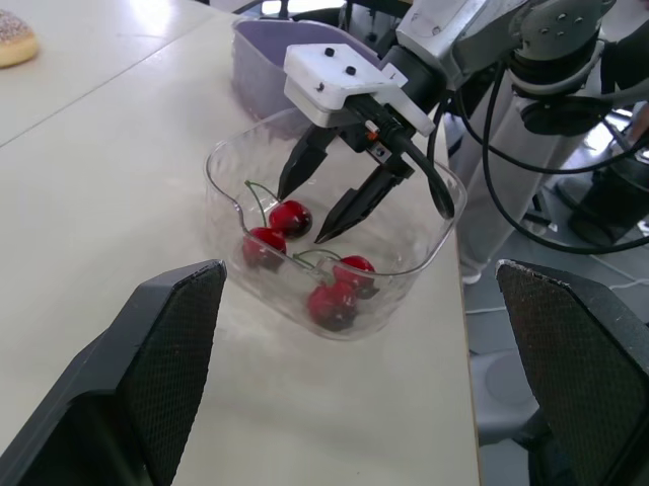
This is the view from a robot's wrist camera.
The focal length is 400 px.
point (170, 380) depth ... 6.9 centimetres
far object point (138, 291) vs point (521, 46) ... Point (521, 46)
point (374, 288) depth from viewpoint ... 25.6 centimetres
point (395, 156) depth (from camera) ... 25.0 centimetres
